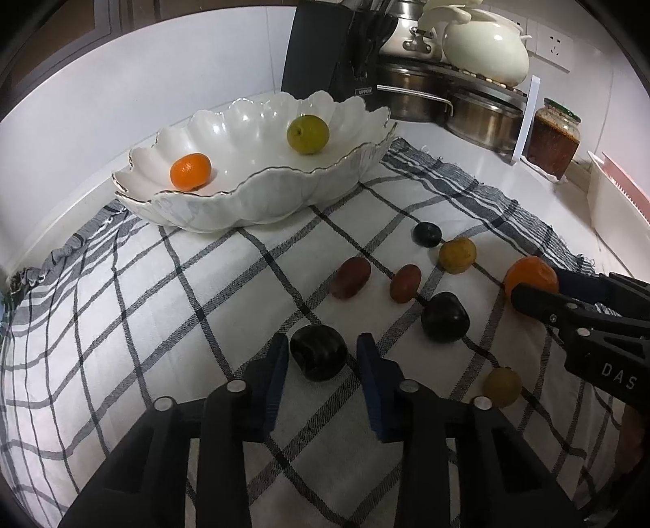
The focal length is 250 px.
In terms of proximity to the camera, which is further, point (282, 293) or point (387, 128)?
point (387, 128)

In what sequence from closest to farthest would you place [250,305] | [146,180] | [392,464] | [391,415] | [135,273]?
[391,415] < [392,464] < [250,305] < [135,273] < [146,180]

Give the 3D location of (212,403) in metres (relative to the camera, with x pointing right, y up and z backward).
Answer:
(-0.035, -0.040, -0.066)

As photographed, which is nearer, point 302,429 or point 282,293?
point 302,429

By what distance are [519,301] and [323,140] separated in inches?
9.64

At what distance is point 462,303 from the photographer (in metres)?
0.15

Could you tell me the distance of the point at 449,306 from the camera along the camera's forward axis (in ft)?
0.41

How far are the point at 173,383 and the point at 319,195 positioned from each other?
0.16 metres

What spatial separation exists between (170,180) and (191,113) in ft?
0.60

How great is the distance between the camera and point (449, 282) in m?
0.16

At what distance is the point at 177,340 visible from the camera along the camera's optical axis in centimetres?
13.8

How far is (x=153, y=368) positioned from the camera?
125mm

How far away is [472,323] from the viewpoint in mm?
138

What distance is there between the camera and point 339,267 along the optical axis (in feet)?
0.52

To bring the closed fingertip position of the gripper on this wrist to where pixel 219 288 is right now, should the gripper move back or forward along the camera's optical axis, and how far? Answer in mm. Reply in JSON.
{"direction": "forward", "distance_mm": 33}

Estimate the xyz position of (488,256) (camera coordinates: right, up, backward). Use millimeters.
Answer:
(137, 17, -173)

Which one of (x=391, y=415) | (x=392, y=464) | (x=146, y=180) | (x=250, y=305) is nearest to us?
(x=391, y=415)

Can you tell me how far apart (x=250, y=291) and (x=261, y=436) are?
0.11 meters

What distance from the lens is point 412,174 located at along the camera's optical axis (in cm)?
24.9

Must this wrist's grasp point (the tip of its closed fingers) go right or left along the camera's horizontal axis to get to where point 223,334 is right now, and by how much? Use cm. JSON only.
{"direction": "left", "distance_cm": 6.0}

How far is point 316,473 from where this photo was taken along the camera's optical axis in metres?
0.09

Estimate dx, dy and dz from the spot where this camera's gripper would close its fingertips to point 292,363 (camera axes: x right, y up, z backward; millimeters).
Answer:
(-16, -12, 1)

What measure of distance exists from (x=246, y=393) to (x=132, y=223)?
0.871 ft

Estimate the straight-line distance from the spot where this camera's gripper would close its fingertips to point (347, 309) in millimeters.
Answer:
29

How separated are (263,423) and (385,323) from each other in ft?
0.32

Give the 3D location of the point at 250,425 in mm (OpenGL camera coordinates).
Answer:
(-21, -45, -63)
